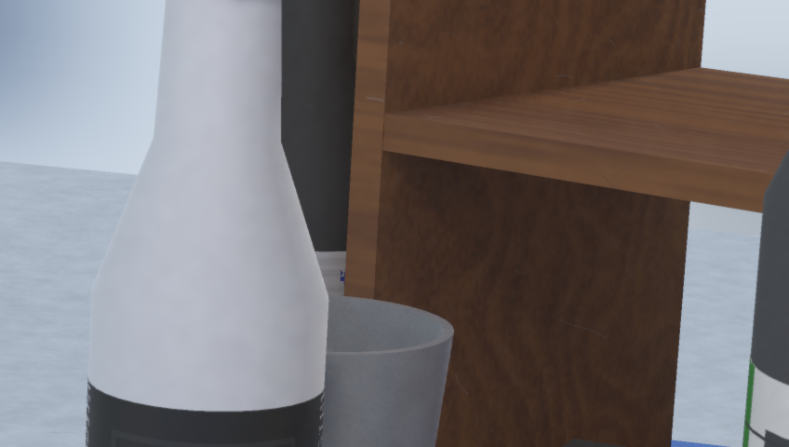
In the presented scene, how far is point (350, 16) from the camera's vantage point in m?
0.844

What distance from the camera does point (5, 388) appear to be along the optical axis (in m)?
3.755

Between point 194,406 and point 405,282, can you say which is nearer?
point 194,406

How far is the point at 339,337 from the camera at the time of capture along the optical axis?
0.775 m

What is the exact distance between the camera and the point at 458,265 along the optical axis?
863 mm

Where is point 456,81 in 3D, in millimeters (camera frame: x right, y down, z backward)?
(20, -46, -845)

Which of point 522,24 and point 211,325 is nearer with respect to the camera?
point 211,325

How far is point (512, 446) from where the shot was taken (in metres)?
0.909

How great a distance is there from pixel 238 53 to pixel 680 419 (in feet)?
10.546

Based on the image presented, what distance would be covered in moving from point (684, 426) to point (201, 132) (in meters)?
3.173

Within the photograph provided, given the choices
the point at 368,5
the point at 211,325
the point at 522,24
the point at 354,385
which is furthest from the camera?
the point at 522,24

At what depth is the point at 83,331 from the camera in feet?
13.567

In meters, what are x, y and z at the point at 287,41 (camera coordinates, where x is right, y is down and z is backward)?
(-0.034, -0.059, -0.842)

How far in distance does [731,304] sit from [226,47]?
4.040 m

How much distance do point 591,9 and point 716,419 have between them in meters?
2.954

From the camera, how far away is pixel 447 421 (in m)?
0.872

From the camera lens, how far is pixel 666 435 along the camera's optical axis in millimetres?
1004

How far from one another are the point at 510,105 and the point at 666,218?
0.489ft

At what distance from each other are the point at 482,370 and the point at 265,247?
0.845ft

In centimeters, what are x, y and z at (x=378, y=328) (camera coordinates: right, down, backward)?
(-0.5, 3.1, -77.1)

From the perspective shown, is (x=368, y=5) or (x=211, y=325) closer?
(x=211, y=325)

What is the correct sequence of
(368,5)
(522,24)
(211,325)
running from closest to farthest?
(211,325) → (368,5) → (522,24)

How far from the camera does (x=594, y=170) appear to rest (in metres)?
0.773
